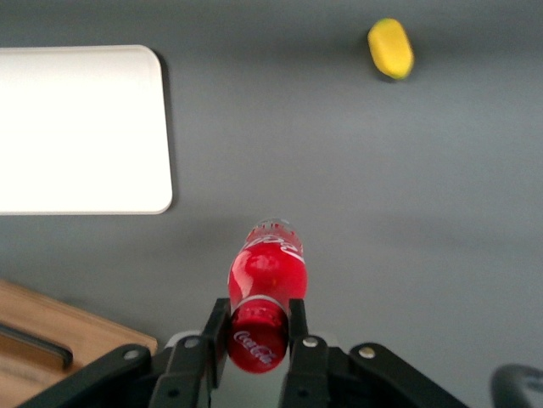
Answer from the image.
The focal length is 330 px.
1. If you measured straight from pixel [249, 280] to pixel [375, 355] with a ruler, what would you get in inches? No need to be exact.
3
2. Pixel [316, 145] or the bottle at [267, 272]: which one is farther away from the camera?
pixel [316, 145]
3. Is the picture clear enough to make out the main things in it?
Yes, the main things are clear, though the white area at the upper left looks very bright and lacks detail.
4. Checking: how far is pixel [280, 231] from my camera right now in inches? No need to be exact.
9
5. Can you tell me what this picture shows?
A black gripper holds a red Coca-Cola bottle above a grey surface, with a white rounded rectangular object, a small yellow object and part of a wooden item with a dark handle also in view.
